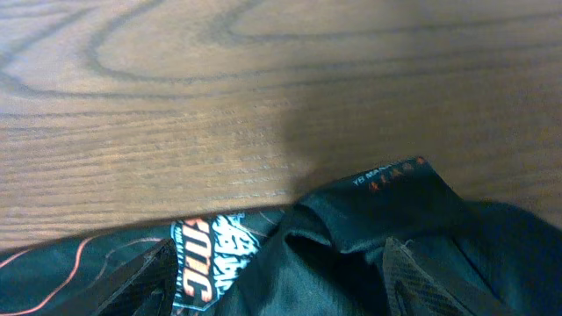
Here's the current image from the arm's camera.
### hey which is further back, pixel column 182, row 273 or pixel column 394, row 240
pixel column 182, row 273

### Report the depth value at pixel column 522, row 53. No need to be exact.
approximately 6 inches

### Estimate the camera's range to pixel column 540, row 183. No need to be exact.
approximately 6 inches

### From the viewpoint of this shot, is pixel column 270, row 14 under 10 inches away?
yes

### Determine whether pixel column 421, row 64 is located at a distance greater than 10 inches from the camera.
no

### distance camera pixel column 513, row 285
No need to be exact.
approximately 5 inches

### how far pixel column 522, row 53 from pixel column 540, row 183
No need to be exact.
approximately 3 inches

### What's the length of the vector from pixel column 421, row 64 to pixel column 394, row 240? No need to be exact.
approximately 5 inches

